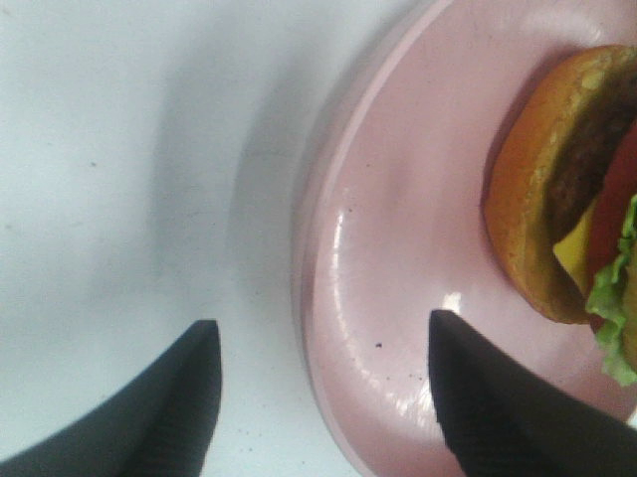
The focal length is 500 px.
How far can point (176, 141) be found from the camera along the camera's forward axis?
140mm

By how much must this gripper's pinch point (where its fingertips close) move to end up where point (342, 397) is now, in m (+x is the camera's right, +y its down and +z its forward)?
(0.009, 0.033, 0.060)

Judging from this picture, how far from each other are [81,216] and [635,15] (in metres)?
0.219

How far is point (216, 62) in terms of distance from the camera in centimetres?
14.0

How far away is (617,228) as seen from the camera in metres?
0.147

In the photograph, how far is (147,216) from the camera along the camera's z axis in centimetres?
14.1

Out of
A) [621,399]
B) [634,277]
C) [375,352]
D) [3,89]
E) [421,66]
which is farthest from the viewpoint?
[621,399]

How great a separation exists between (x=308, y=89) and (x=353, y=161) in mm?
27

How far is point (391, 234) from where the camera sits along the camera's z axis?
0.178m

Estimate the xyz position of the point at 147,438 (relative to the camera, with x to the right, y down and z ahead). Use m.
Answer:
(-0.022, 0.028, 0.064)

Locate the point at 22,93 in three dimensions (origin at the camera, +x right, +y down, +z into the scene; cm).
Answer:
(-7.1, -3.1, 12.1)

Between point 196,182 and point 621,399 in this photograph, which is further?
point 621,399

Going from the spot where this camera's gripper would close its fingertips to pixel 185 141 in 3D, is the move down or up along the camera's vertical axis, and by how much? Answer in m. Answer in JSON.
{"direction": "up", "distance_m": 0.054}

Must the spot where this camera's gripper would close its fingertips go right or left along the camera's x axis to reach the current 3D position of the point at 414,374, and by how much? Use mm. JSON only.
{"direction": "right", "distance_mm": 21}

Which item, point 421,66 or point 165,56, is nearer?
point 165,56

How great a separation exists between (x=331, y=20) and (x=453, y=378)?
4.34 inches

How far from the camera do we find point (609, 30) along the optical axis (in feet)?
0.654

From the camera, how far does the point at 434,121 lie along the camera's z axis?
17.3 cm

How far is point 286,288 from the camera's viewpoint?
0.547 ft

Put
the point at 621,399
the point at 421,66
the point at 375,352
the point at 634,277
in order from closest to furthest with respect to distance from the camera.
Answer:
1. the point at 634,277
2. the point at 421,66
3. the point at 375,352
4. the point at 621,399

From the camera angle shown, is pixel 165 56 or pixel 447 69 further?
pixel 447 69

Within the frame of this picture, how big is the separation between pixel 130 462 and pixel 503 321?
186mm

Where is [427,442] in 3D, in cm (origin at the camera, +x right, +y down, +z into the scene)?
(2.2, 4.5, 10.2)

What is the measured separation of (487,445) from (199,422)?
4.6cm

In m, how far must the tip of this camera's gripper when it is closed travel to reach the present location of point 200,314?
0.051

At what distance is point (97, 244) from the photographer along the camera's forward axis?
13.7 cm
